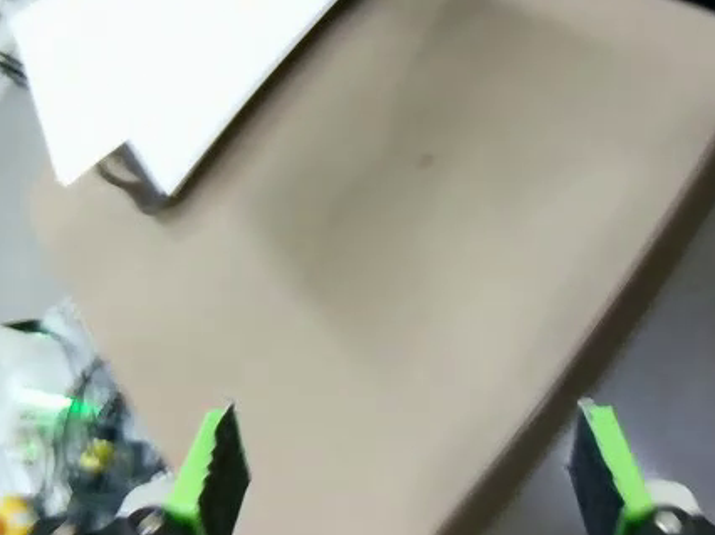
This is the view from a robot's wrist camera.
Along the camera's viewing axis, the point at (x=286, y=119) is 618 mm out.
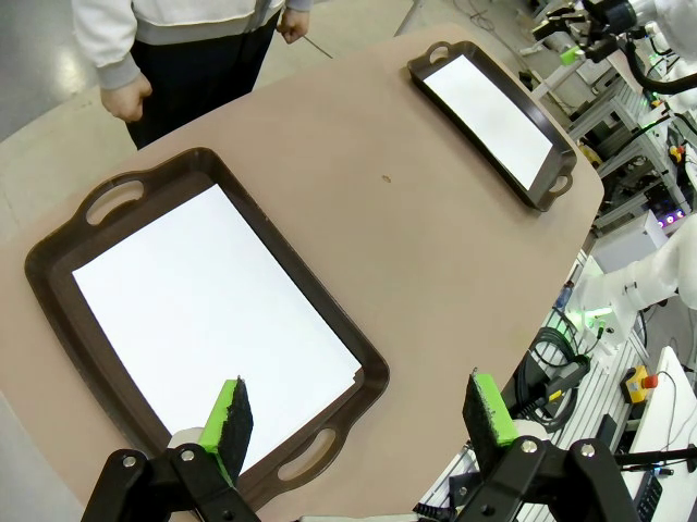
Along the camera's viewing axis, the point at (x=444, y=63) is 765 mm out.
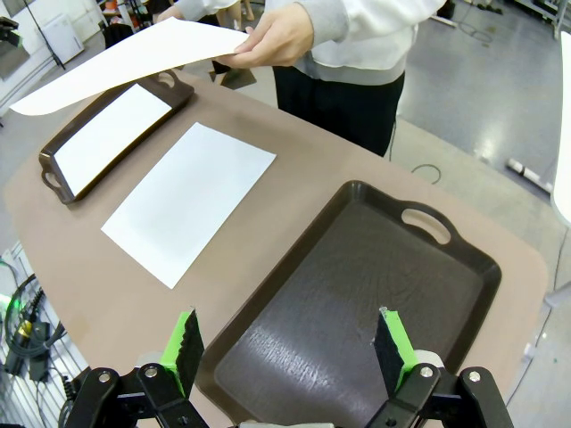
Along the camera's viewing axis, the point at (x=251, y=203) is 508 mm out.
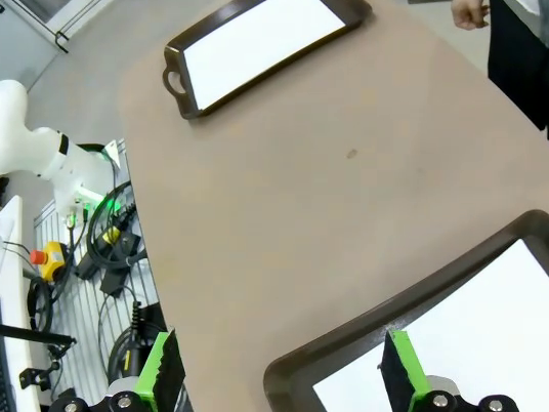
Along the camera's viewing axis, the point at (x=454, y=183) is 391 mm out.
